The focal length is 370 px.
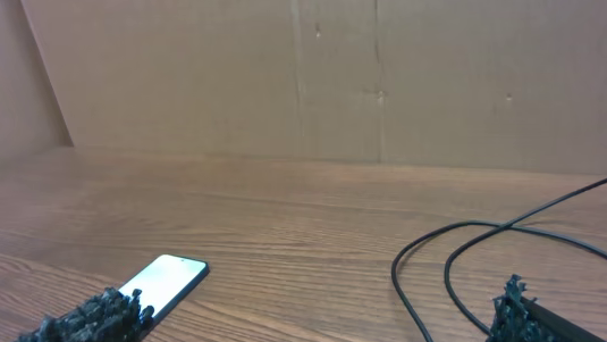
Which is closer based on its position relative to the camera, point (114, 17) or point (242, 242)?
point (242, 242)

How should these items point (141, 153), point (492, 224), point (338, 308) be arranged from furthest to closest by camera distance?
1. point (141, 153)
2. point (492, 224)
3. point (338, 308)

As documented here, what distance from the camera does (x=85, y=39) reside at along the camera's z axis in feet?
2.733

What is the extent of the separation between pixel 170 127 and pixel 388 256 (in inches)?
23.73

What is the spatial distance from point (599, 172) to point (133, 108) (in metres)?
0.899

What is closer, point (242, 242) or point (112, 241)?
point (242, 242)

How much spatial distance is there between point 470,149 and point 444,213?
162 millimetres

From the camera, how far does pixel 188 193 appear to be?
2.085 feet

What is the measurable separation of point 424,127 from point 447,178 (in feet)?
0.307

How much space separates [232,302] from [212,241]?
0.420 ft

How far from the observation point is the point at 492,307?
324 mm

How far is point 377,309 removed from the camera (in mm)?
342

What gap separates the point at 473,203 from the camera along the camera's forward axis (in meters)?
0.488

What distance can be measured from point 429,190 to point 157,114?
23.96 inches

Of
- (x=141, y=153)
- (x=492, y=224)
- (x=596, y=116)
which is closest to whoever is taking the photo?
(x=492, y=224)

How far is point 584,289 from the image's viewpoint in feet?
1.077

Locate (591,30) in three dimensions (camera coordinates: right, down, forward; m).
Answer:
(0.375, -0.183, 0.462)

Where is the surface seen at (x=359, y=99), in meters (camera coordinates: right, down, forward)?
(0.096, -0.122, 0.628)

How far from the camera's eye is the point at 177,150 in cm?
84.8

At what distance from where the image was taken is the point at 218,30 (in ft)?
2.259

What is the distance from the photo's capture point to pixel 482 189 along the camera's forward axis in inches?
20.50

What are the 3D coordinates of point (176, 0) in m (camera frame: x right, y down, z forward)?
(-0.237, -0.319, 0.701)

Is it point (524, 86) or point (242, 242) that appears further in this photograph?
point (524, 86)
